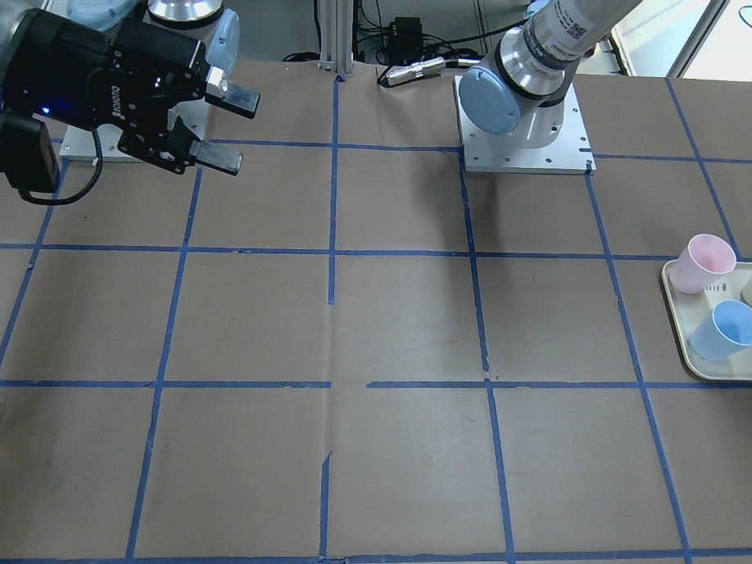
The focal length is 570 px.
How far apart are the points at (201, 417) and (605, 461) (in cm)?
58.3
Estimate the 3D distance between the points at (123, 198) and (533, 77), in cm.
71.1
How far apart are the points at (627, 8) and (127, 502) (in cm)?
90.0
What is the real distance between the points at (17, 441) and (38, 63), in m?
0.59
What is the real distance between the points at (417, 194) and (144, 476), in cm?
64.0
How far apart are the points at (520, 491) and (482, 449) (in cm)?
7.5
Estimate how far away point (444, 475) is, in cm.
79.6
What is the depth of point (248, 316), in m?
0.90
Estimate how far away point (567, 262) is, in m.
0.98
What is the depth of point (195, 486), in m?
0.77
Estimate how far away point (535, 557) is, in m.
0.75
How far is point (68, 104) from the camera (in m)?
0.42
